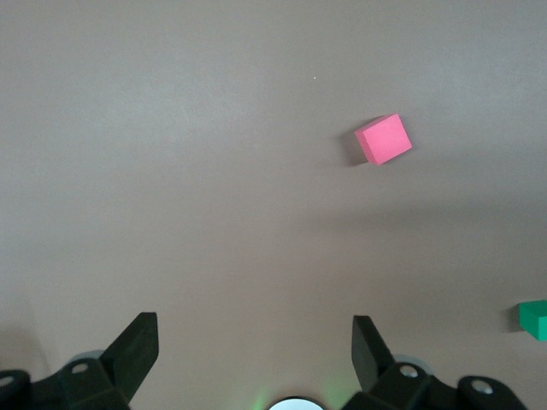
If someone meant to list the pink cube at (382, 138) and the green cube at (532, 312) from left to right but mistakenly went right to left, which would they name first, the pink cube at (382, 138) or the green cube at (532, 312)?

the green cube

Suppose the wrist-camera picture is spun 180 degrees. Of the pink cube at (382, 138) or the green cube at (532, 312), which ends up closer to the image's bottom?

the pink cube

If a robot used the green cube at (532, 312)'s position as its estimate of where the pink cube at (382, 138) is, which way would that estimate be off in the image, right or left?

right

